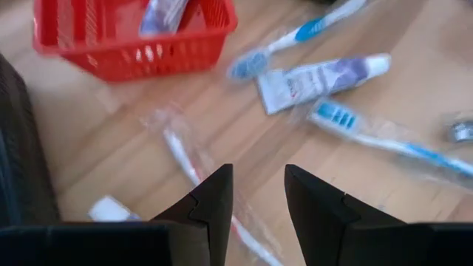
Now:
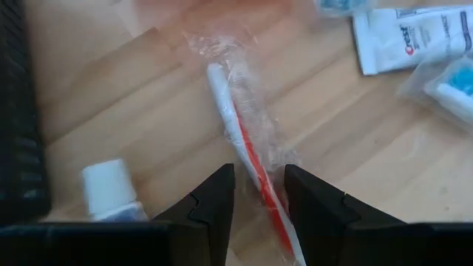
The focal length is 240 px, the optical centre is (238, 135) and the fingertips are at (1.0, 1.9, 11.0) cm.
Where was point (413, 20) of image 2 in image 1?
[293, 75]
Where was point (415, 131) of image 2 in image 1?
[307, 146]
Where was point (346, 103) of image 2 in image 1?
[259, 135]
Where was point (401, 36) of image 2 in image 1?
[287, 86]
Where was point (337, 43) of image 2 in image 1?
[249, 96]
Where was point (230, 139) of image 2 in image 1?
[186, 171]
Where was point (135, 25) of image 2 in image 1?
[110, 104]
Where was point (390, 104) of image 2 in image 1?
[288, 131]
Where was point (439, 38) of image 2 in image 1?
[308, 85]
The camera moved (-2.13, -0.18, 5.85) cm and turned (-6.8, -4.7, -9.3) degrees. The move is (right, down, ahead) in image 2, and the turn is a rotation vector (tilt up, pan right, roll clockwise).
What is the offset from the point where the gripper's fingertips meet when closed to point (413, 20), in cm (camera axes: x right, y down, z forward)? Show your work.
Match in image 1: (293, 75)
Lens distortion: small
Without the rotation = (293, 75) rotated by (6.8, 4.7, 9.3) degrees = (329, 54)
Parallax in x = 329 - 413 = -84 px
Pixels from centre = 329 - 238 = 91 px
Depth = (focal length * move right - pixels from centre * move ahead) / parallax = (240 * (-2.13) - 91 * 5.85) / (-84) = (-511.2 - 532.35) / (-84) = -1043.55 / (-84) = 12.4 cm
Right of the camera ~ 9.2 cm
Down from the camera ~ -6.0 cm
Offset = (right, down, depth) - fingertips = (9.2, -6.0, 12.4) - (1.0, 1.9, 11.0) = (8.2, -7.9, 1.4) cm
Between the fingers? no
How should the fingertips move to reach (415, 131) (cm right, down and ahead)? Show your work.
Match in image 1: (307, 146)
Lens distortion: small
Without the rotation = (307, 146) rotated by (6.8, 4.7, 9.3) degrees = (328, 130)
Parallax in x = 328 - 415 = -87 px
Pixels from centre = 328 - 238 = 90 px
Depth = (focal length * move right - pixels from centre * move ahead) / parallax = (240 * (-2.13) - 90 * 5.85) / (-87) = (-511.2 - 526.5) / (-87) = -1037.7 / (-87) = 11.9 cm
Right of the camera = (x - centre x) * depth / focal length = (415 - 238) * 11.9 / 240 = 8.8 cm
Down from the camera = (y - centre y) * depth / focal length = (131 - 135) * 11.9 / 240 = -0.2 cm
Offset = (right, down, depth) - fingertips = (8.8, -0.2, 11.9) - (1.0, 1.9, 11.0) = (7.8, -2.1, 0.9) cm
Between the fingers? no
